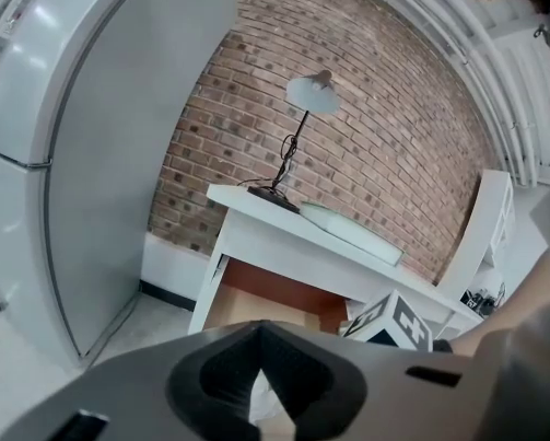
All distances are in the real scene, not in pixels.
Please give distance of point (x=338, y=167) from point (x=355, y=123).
253 mm.

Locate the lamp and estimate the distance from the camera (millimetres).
(x=307, y=100), 391 mm

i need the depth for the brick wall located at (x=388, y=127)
772 mm.

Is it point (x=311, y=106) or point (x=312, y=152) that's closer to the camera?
Point (x=311, y=106).

